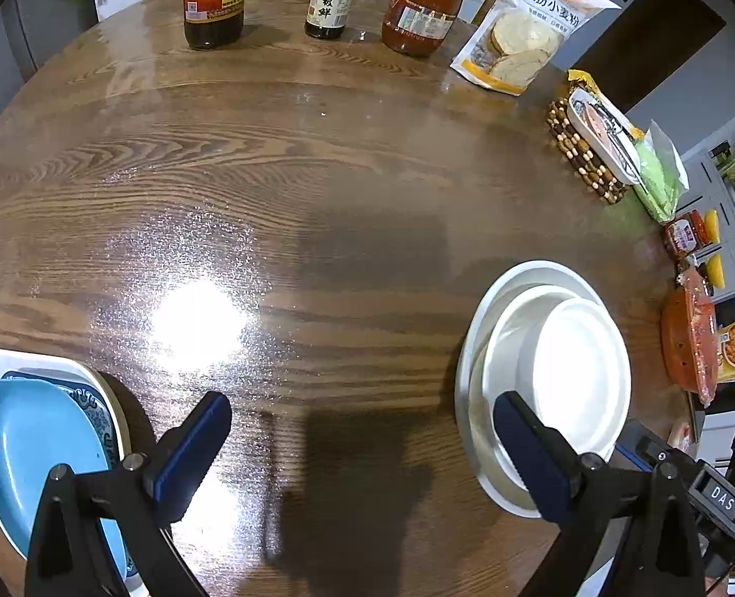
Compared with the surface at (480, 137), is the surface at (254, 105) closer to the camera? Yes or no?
Yes.

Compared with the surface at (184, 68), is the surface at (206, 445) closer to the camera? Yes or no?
Yes.

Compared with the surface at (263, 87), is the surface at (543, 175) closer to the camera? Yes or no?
No.

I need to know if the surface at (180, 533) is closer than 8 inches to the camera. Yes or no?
Yes.

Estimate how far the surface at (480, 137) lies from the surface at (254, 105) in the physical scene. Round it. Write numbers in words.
Eight inches.

